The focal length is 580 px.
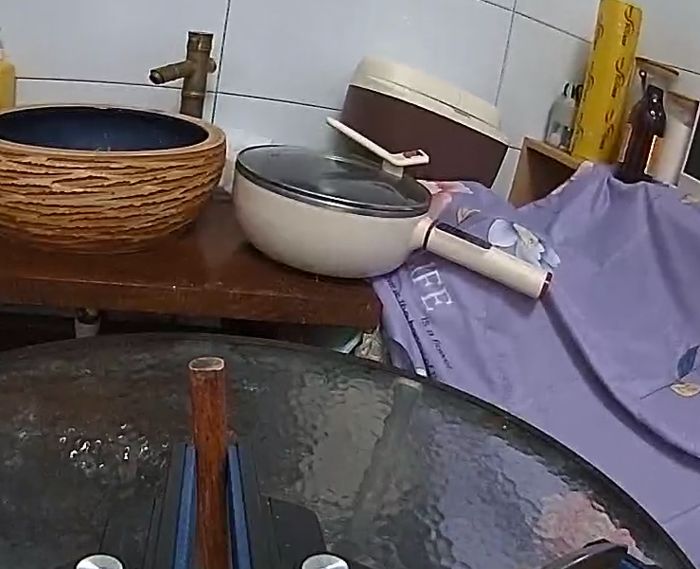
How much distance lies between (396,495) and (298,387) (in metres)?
0.155

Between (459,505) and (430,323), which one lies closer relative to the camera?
(459,505)

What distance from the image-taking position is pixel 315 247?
738 mm

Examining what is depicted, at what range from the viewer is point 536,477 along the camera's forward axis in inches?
19.91

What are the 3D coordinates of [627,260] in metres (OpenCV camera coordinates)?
(0.474, -0.043, 0.901)

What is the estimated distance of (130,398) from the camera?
18.43 inches

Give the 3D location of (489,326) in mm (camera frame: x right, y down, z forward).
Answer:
(193, 55, 780)

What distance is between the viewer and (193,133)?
2.821 feet

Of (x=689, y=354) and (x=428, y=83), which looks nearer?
(x=689, y=354)

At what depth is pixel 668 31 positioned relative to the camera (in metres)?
1.048

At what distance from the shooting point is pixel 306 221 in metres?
0.720

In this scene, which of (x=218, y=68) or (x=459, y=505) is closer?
(x=459, y=505)

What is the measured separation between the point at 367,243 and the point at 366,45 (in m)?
0.532

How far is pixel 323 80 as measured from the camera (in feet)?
3.549

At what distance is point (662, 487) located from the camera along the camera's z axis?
2.100ft

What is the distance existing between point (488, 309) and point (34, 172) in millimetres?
606

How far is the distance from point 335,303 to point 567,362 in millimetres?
330
